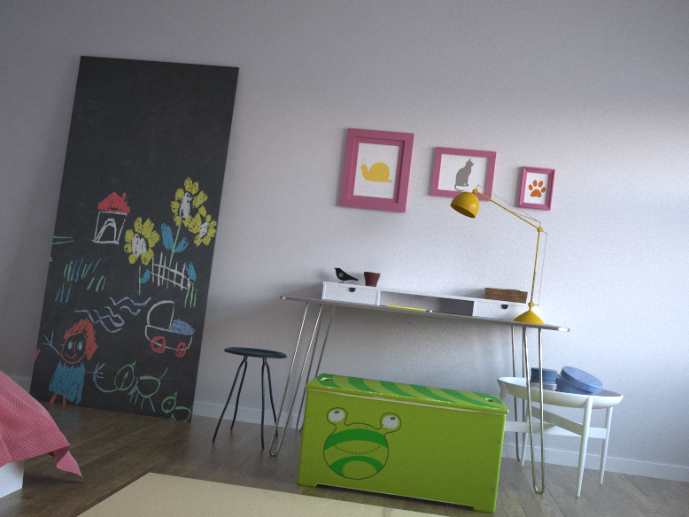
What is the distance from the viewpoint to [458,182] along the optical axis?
4381 mm

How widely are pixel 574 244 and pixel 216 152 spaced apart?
205cm

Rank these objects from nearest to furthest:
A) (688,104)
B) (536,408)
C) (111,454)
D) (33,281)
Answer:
(111,454)
(536,408)
(688,104)
(33,281)

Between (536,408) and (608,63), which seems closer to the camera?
(536,408)

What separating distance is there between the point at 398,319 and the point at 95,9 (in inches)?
100

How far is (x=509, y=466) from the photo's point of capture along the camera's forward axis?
13.3 ft

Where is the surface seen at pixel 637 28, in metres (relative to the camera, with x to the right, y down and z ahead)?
(1.57, -1.23, 4.33)

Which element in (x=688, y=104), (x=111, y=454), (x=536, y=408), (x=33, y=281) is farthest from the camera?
(x=33, y=281)

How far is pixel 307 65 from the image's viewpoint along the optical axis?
14.8ft

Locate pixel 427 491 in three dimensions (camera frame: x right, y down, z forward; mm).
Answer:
(330, 929, 3084)

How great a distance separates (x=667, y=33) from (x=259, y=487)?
126 inches

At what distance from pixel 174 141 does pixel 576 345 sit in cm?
252

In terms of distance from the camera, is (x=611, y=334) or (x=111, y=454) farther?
(x=611, y=334)

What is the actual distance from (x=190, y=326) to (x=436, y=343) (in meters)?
1.37

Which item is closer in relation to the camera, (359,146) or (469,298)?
(469,298)

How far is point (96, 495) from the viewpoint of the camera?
2.69 meters

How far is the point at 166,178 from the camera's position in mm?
4472

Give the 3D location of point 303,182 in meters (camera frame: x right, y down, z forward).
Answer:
(-0.24, -0.43, 4.49)

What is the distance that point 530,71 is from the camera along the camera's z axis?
4.38m

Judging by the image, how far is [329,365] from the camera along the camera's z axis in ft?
14.5

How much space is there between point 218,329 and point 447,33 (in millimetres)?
2105

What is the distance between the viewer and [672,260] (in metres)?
4.24

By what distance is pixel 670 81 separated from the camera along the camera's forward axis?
4297mm
